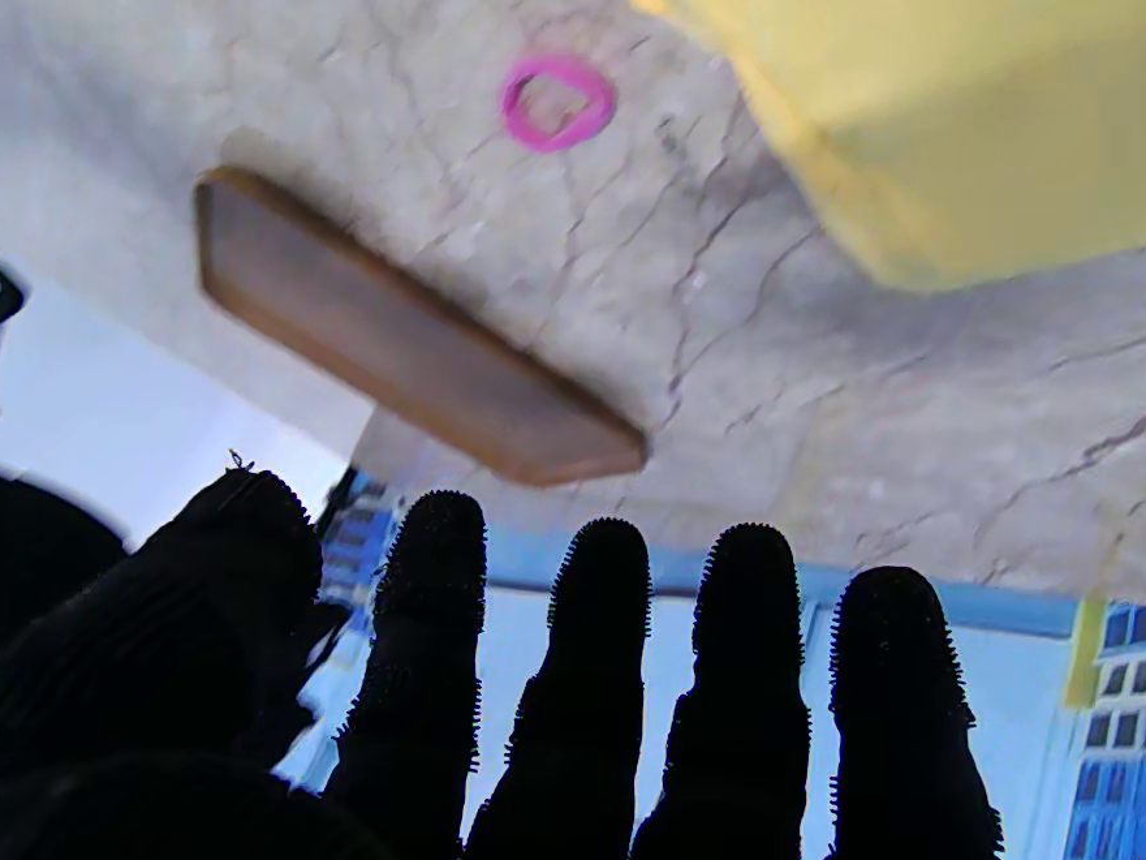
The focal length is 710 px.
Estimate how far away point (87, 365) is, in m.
0.90
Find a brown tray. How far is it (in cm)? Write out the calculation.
Pixel: (413, 331)
Endpoints: (194, 209), (601, 478)
Size in pixels = sqrt((601 - 194)^2 + (478 - 209)^2) = 488 px
True size ≈ 31.1 cm
Distance = focal length * true size / size in pixels = 710 * 31.1 / 488 = 45.2 cm
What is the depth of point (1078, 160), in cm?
18.0
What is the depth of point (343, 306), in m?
0.46
